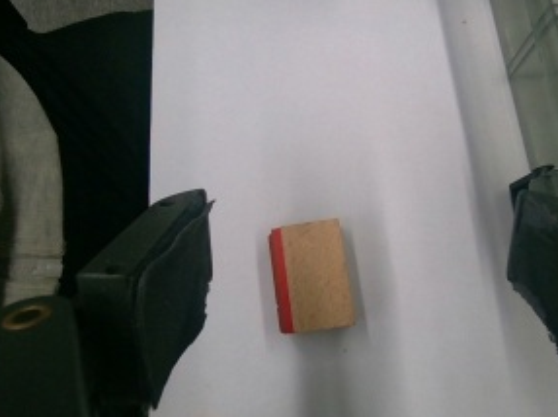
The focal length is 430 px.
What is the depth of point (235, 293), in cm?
15.6
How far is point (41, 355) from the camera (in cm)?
5.3
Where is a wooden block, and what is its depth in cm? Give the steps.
Location: (315, 308)
Endpoints: (304, 224), (318, 327)
Size in pixels = √((318 − 304)² + (327 − 224)²) = 104 px
Actual size ≈ 3.4 cm
Distance = focal length × actual size / size in pixels = 430 × 3.4 / 104 = 14.1 cm
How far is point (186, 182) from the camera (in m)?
0.167
